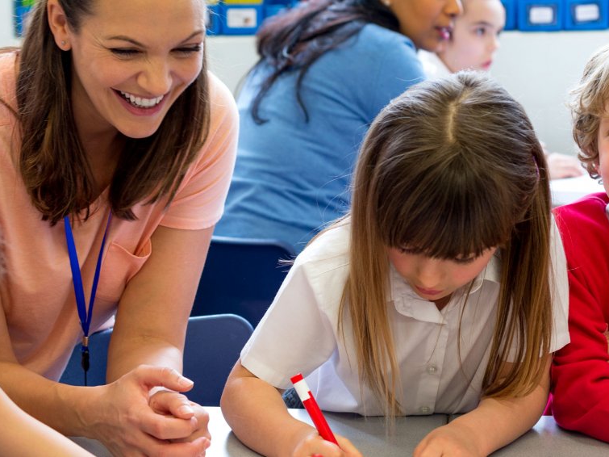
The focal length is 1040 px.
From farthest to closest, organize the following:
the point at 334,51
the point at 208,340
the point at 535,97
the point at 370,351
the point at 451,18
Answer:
the point at 535,97 > the point at 451,18 > the point at 334,51 > the point at 208,340 > the point at 370,351

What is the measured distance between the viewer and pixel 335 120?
2.23m

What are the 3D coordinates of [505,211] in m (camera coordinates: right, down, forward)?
(0.22, -0.02, 1.16)

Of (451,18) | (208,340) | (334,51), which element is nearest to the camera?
(208,340)

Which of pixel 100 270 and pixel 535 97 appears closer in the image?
pixel 100 270

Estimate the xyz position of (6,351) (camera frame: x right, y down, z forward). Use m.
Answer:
(-0.40, 0.17, 1.36)

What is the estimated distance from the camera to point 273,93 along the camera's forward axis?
2.25m

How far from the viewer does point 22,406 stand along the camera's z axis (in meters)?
1.29

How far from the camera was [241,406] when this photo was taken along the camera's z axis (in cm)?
119

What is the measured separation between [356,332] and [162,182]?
0.34m

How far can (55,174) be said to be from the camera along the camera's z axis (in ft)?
4.26

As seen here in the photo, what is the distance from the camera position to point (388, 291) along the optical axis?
1.25m

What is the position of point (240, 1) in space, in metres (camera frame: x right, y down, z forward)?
(-0.23, -0.82, 3.73)

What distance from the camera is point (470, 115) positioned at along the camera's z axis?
1.18 metres

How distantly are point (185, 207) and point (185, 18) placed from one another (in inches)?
12.3

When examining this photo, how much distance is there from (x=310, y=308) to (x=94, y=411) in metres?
0.28

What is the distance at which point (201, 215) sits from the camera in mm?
1463

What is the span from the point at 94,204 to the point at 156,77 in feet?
0.74

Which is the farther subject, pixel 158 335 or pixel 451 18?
pixel 451 18

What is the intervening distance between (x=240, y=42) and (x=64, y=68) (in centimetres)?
249

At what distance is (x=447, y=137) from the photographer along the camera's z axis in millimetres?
1150

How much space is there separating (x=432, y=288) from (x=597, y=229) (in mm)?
285
